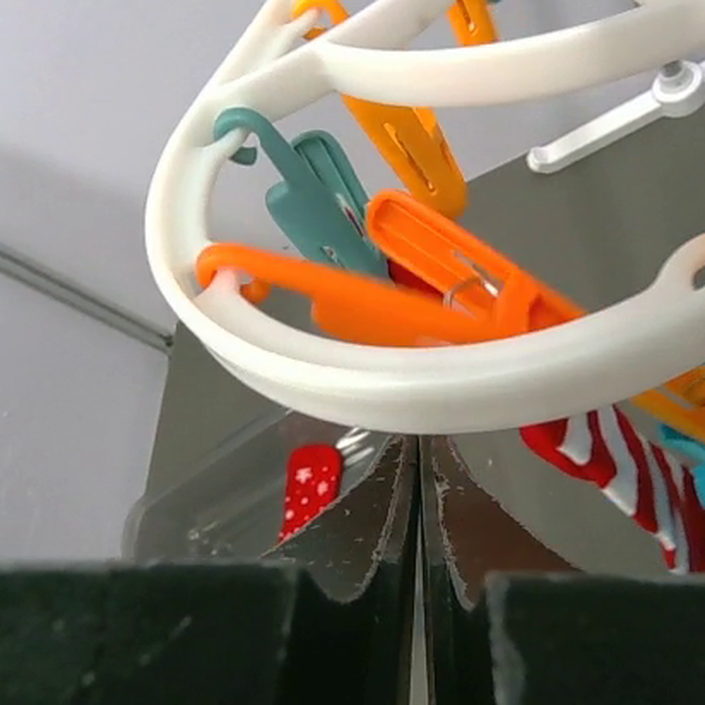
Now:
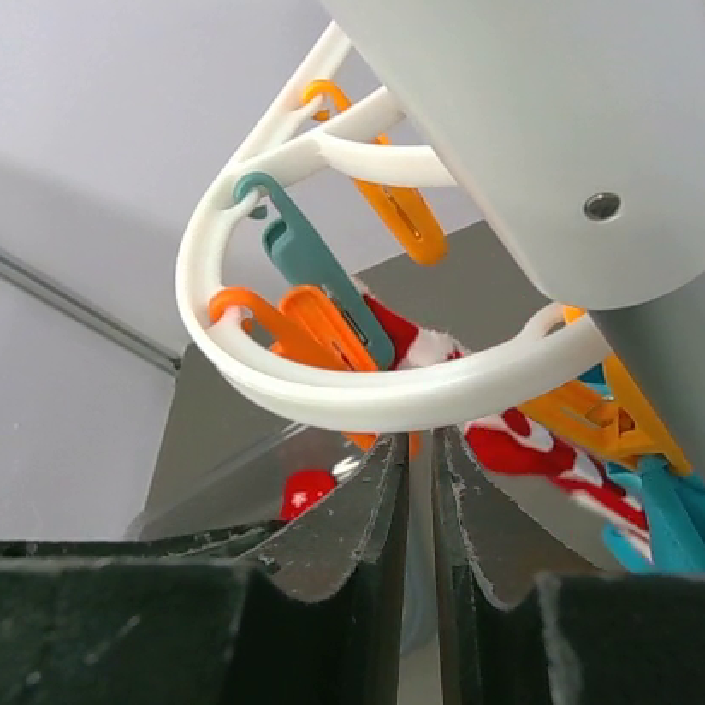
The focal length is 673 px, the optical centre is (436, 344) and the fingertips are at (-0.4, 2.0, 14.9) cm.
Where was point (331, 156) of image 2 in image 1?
[338, 73]
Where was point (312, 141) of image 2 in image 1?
[313, 54]
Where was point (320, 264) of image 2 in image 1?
[325, 220]
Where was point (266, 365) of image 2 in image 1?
[277, 342]
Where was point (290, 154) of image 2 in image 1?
[283, 75]
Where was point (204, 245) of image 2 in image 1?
[180, 192]
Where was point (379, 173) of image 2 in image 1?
[408, 92]
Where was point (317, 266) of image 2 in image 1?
[321, 222]
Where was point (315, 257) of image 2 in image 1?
[318, 211]
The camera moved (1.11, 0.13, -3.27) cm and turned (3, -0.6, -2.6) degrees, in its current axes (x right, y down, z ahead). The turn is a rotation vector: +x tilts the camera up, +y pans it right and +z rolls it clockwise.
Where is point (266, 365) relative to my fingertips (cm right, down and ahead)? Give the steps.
In image 1: (277, 342)
Lens distortion: small
With the camera's turn undone = (277, 342) rotated by (-3, 0.6, 2.6) degrees = (284, 370)
Shift in x = 284 − 266 = 18 px
Pixels from centre = 284 − 436 = -152 px
Depth = (focal length × move right − pixels from centre × move ahead) ÷ shift = (673 × 1.11 − (-152) × (-3.27)) ÷ 18 = (747.03 − 497.04) ÷ 18 = 249.99 ÷ 18 = 13.9 cm
Right of the camera = (x − centre x) × depth ÷ focal length = (266 − 436) × 13.9 ÷ 673 = -3.5 cm
Down from the camera = (y − centre y) × depth ÷ focal length = (365 − 344) × 13.9 ÷ 673 = 0.4 cm
Offset = (right, down, depth) − fingertips = (-3.5, 0.4, 13.9) − (-0.4, 2.0, 14.9) = (-3.1, -1.6, -1.0) cm
Would closing now pinch that exact spot? maybe
